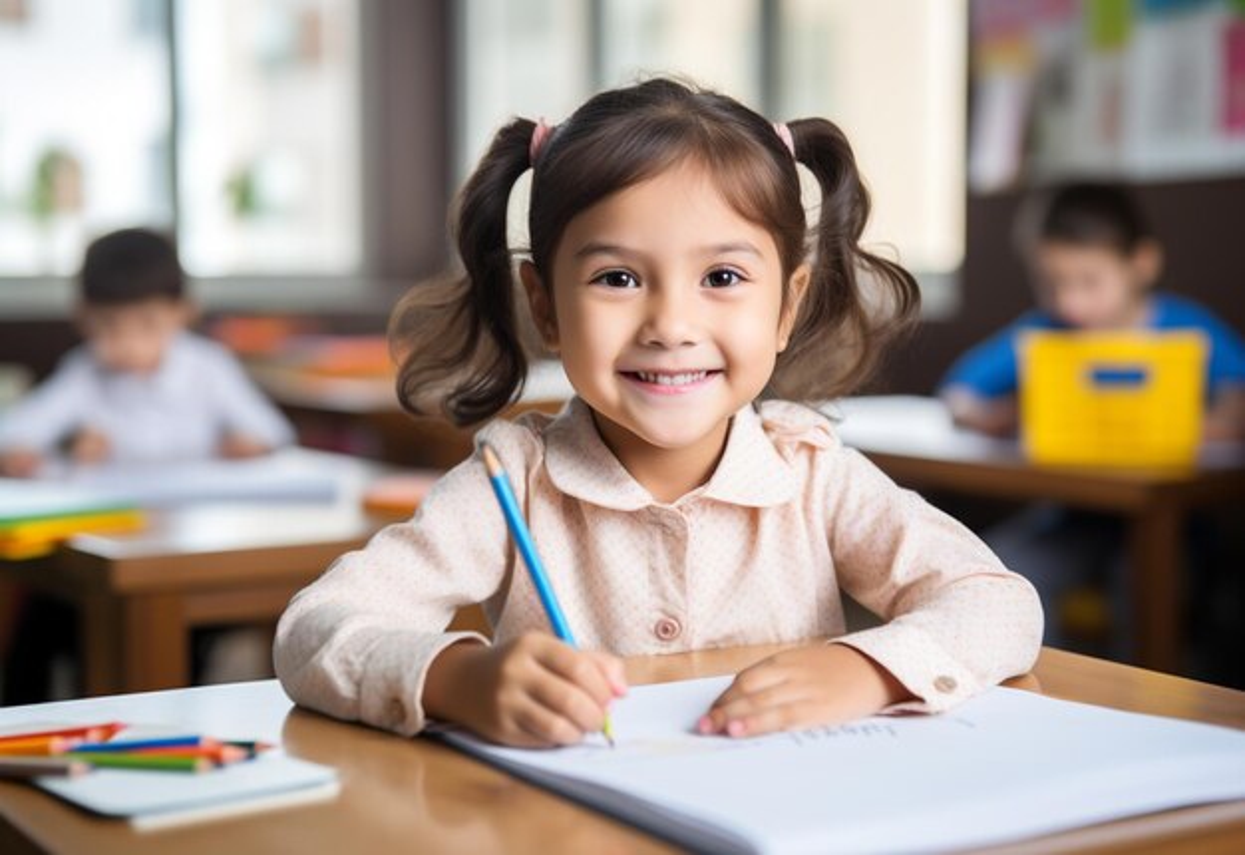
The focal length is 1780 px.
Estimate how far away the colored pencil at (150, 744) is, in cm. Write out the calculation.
Edge pixels: (69, 749), (214, 740)
Physical size across the view: about 6.9 cm
Apparent size = sqrt((214 - 69)^2 + (749 - 740)^2) = 145 px
Depth = focal length * physical size / apparent size = 1780 * 6.9 / 145 = 84.7 cm
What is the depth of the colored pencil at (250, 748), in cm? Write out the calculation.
Edge pixels: (219, 749), (274, 749)
Physical size across the view: about 2.7 cm
Apparent size = 274 - 219 = 55 px
Depth = focal length * physical size / apparent size = 1780 * 2.7 / 55 = 87.4 cm
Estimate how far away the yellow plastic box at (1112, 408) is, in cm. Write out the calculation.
Edge pixels: (1018, 400), (1206, 400)
Physical size across the view: about 28.8 cm
Apparent size = 1206 - 1018 = 188 px
Depth = focal length * physical size / apparent size = 1780 * 28.8 / 188 = 272.7 cm
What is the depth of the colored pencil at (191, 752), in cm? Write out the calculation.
Edge pixels: (129, 753), (248, 753)
Physical size across the view: about 5.6 cm
Apparent size = 248 - 129 = 119 px
Depth = focal length * physical size / apparent size = 1780 * 5.6 / 119 = 83.8 cm
